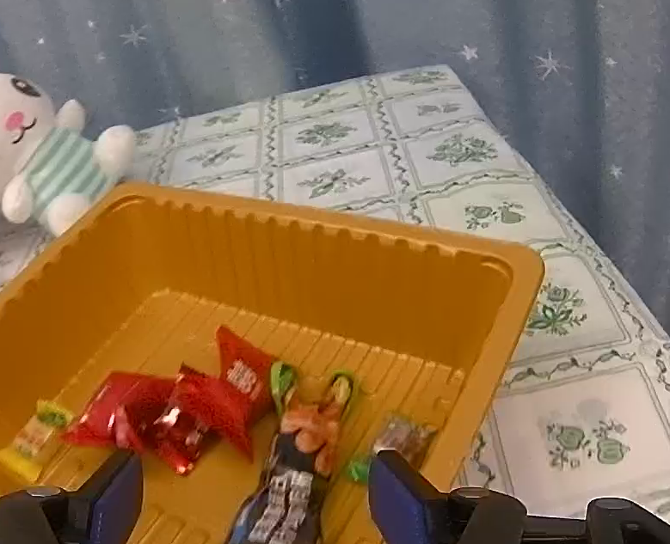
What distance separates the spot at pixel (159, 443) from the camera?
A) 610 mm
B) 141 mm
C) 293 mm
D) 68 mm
C)
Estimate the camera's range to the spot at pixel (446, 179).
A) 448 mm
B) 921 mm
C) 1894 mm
A)
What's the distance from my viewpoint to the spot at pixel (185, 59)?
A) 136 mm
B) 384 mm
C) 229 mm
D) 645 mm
D)
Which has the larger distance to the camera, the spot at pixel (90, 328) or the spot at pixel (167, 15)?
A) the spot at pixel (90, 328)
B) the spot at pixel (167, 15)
B)
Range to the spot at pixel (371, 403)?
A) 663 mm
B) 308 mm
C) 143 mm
B)
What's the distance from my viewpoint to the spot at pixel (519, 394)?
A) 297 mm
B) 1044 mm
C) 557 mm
A)
